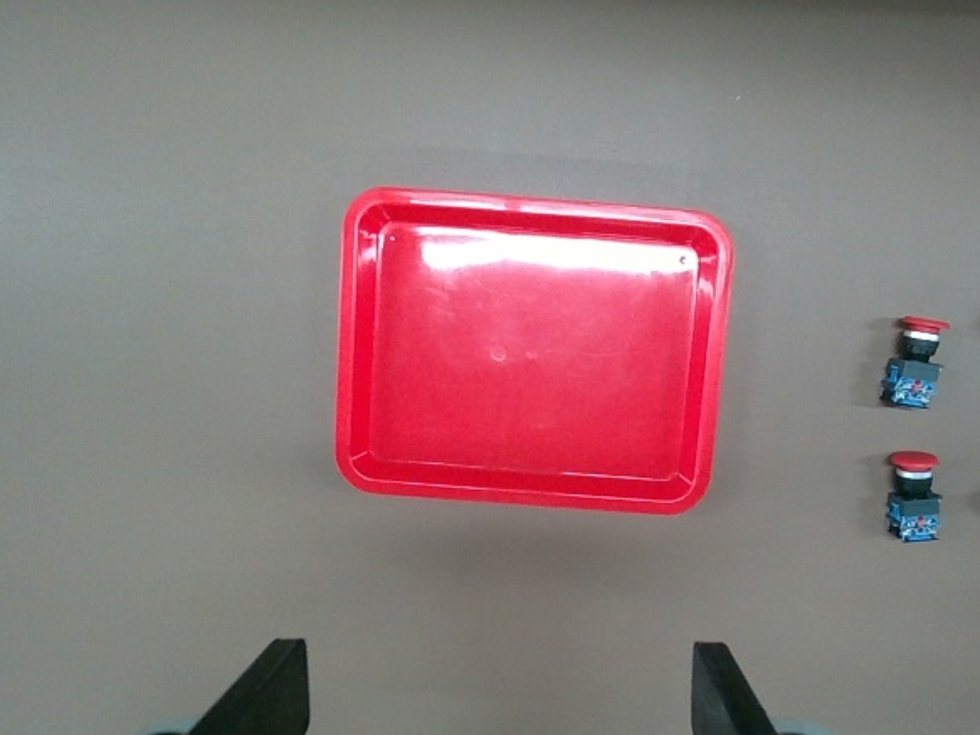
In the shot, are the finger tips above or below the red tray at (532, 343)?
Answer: below
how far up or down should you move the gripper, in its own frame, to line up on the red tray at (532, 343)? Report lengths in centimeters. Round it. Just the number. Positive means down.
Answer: -8
